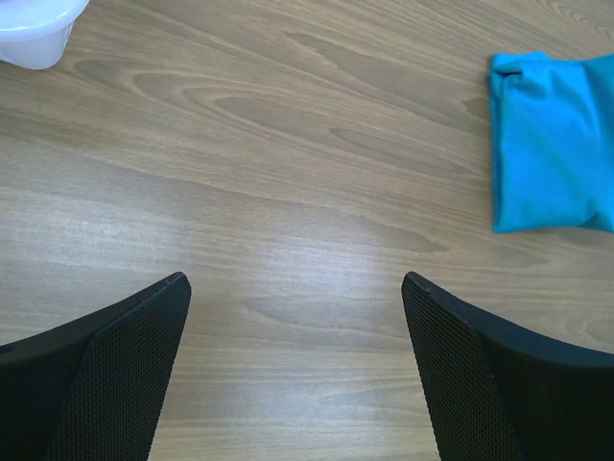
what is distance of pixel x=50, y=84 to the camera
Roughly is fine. 24 centimeters
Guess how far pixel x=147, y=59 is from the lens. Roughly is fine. 27 centimeters
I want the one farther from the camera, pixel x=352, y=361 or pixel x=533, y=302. pixel x=533, y=302
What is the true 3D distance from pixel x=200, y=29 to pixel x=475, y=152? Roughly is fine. 27 centimeters
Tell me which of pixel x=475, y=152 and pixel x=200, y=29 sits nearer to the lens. pixel x=200, y=29
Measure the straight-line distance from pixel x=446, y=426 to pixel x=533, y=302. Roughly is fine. 33 centimeters
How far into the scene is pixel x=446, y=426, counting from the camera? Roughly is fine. 10 centimeters
